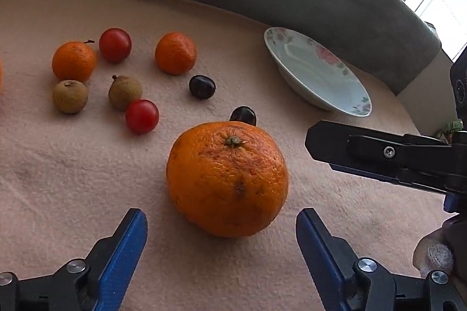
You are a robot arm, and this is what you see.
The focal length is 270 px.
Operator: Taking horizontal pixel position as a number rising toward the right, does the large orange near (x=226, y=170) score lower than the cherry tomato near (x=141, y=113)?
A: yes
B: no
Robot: B
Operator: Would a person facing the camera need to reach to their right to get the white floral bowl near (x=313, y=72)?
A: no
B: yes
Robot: A
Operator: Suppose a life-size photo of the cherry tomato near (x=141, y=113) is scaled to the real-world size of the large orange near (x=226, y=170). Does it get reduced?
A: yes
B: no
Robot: B
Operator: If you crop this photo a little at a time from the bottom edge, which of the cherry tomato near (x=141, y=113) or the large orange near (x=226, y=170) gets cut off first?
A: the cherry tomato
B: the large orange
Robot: B
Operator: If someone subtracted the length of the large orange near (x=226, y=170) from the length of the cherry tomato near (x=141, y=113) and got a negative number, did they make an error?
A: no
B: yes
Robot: A
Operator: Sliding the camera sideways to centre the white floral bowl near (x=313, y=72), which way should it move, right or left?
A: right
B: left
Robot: A
